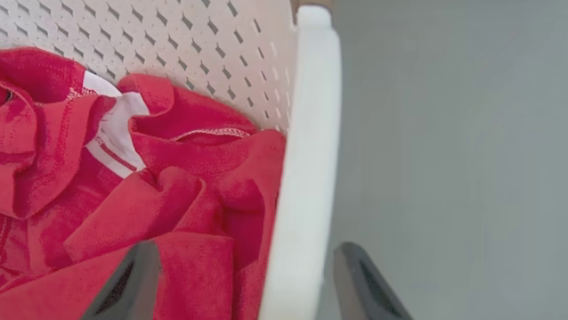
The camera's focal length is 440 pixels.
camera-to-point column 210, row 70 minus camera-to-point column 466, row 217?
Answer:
-3.8 cm, approximately.
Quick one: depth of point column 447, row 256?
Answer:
24.8 cm from the camera.
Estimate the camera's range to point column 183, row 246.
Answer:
It's 16.0 cm away.
